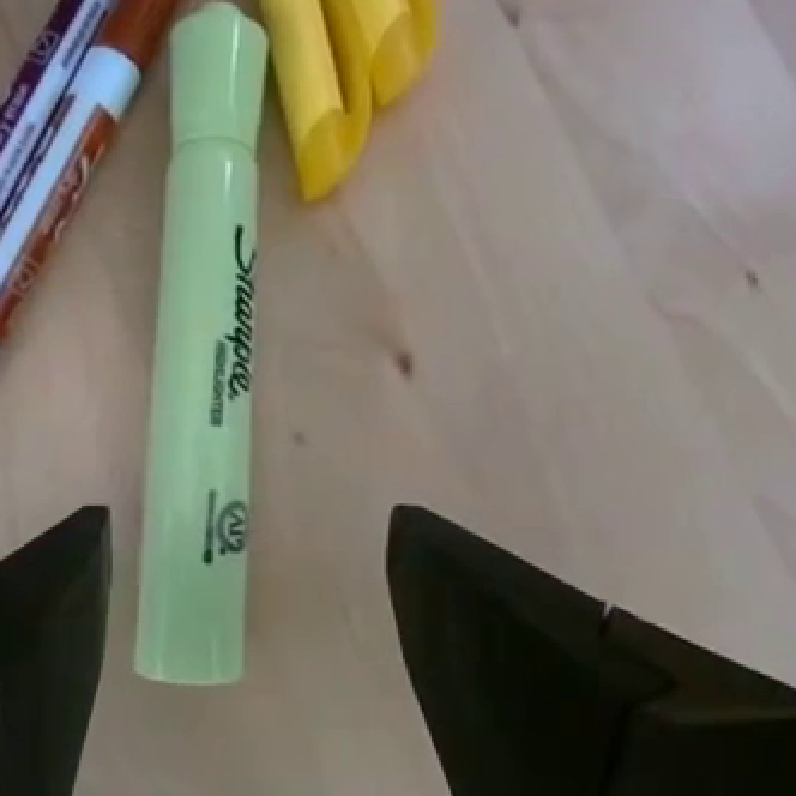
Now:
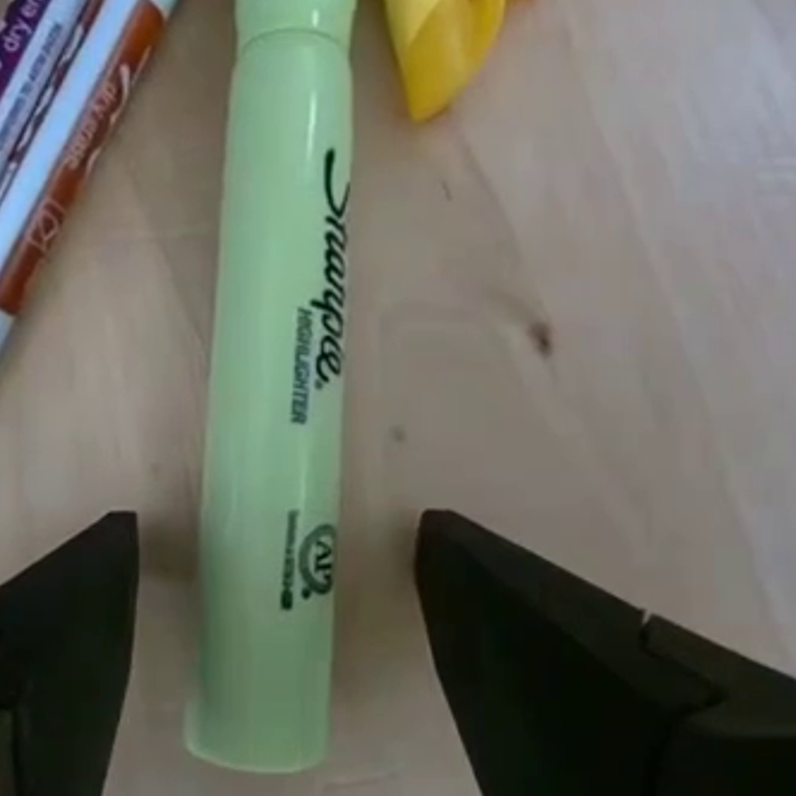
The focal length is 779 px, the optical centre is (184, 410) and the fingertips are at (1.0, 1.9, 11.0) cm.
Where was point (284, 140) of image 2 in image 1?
[205, 217]
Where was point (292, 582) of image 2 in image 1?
[211, 543]
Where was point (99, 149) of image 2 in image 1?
[65, 220]
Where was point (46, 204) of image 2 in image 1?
[24, 261]
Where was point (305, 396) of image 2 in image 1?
[221, 406]
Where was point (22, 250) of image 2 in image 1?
[5, 296]
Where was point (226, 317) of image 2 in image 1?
[163, 348]
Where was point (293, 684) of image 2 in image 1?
[215, 618]
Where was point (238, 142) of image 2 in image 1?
[171, 218]
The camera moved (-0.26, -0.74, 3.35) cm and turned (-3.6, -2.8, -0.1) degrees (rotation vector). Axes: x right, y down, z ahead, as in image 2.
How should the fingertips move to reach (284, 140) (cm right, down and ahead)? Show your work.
Same point in image 1: (205, 217)
Lens distortion: small
Corrected for the turn = (205, 217) rotated by (3.6, 2.8, 0.1) degrees = (244, 164)
Disparity in x = 244 - 284 = -40 px
Pixels from centre = 244 - 184 = 60 px
Depth = (focal length × move right - pixels from centre × move ahead) / disparity = (779 × (-0.26) - 60 × 3.35) / (-40) = (-202.54 - 201) / (-40) = -403.54 / (-40) = 10.1 cm
Right of the camera = (x - centre x) × depth / focal length = (284 - 184) × 10.1 / 779 = 1.3 cm
Down from the camera = (y - centre y) × depth / focal length = (140 - 410) × 10.1 / 779 = -3.5 cm
From the fingertips = (right, down, depth) - fingertips = (1.3, -3.5, 10.1) - (1.0, 1.9, 11.0) = (0.3, -5.4, -0.9) cm
Would closing now pinch that exact spot? no
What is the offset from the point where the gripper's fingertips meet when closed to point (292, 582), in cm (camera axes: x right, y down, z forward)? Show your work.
Same point in image 1: (211, 543)
Lens distortion: small
Corrected for the turn = (211, 543) rotated by (3.6, 2.8, 0.1) degrees = (249, 493)
Disparity in y = 493 - 582 = -89 px
Pixels from centre = 493 - 410 = 83 px
Depth = (focal length × move down - pixels from centre × move ahead) / disparity = (779 × (-0.74) - 83 × 3.35) / (-89) = (-576.46 - 278.05) / (-89) = -854.51 / (-89) = 9.6 cm
Right of the camera = (x - centre x) × depth / focal length = (292 - 184) × 9.6 / 779 = 1.3 cm
Down from the camera = (y - centre y) × depth / focal length = (582 - 410) × 9.6 / 779 = 2.1 cm
From the fingertips = (right, down, depth) - fingertips = (1.3, 2.1, 9.6) - (1.0, 1.9, 11.0) = (0.3, 0.2, -1.4) cm
Would closing now pinch that exact spot? yes
